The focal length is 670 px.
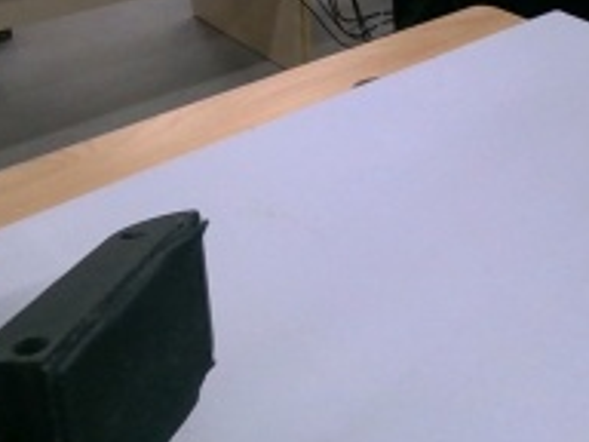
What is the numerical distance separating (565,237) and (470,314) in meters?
0.096

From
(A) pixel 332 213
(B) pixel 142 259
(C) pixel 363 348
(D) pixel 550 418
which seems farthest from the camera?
(A) pixel 332 213

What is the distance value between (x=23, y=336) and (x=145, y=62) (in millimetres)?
2032

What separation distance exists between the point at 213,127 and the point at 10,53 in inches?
68.27

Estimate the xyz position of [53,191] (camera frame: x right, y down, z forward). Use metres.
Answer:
(-0.165, -0.021, 0.500)

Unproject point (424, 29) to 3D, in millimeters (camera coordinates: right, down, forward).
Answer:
(143, -209, 706)

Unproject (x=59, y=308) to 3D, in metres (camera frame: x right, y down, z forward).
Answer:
(-0.024, 0.009, 0.074)

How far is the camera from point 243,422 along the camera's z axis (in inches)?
12.43

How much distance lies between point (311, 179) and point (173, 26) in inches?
74.51

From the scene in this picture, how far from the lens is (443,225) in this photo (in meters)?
0.418

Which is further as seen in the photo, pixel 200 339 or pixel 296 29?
pixel 296 29

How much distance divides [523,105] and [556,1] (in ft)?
2.895

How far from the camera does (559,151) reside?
0.478 meters

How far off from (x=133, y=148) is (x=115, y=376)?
1.582 ft

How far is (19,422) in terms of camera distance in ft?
0.218

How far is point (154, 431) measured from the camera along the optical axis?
83 millimetres

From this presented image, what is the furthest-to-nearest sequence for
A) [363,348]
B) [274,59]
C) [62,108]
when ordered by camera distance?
1. [274,59]
2. [62,108]
3. [363,348]

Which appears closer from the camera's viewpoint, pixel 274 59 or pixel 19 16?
pixel 19 16

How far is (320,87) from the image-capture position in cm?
60.8

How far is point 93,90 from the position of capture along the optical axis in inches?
74.05

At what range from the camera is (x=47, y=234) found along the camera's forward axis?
0.432 meters

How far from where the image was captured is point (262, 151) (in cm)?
49.5

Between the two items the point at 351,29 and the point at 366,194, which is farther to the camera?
the point at 351,29
